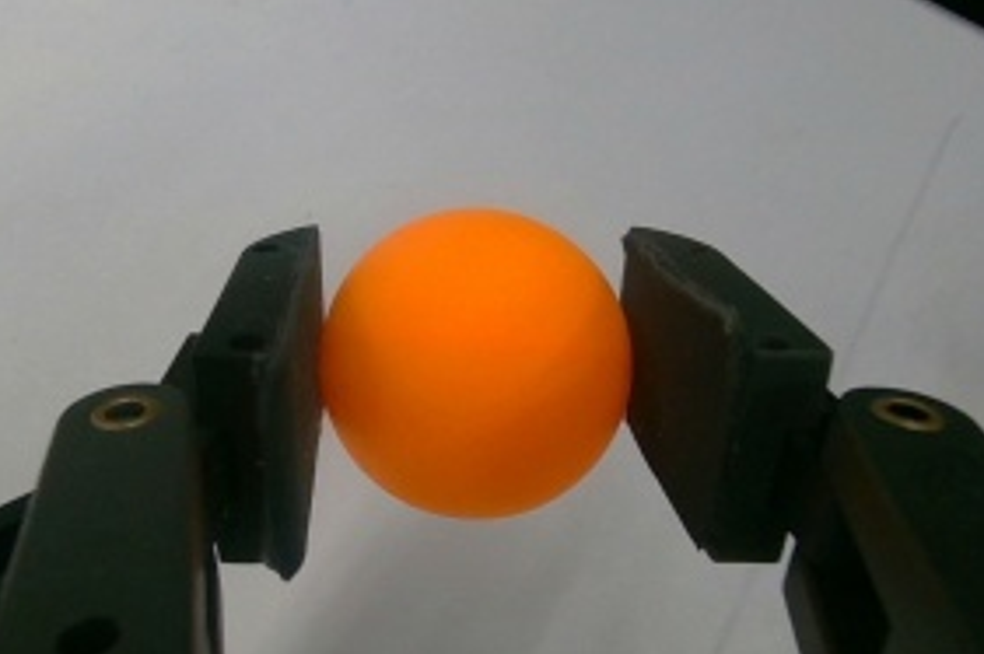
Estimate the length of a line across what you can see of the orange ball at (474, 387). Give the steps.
Actual span ≈ 4.2 cm
Opposite edges: (474, 211), (474, 515)
Apparent span = 515 − 211 = 304 px
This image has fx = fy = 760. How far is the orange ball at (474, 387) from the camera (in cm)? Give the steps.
Depth = focal length × actual span ÷ apparent span = 760 × 4.2 ÷ 304 = 10.5 cm
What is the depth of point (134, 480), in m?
0.068
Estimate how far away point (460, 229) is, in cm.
10.6
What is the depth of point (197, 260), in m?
0.191
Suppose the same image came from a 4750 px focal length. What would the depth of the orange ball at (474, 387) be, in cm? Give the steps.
Depth = focal length × actual span ÷ apparent span = 4750 × 4.2 ÷ 304 = 65.6 cm
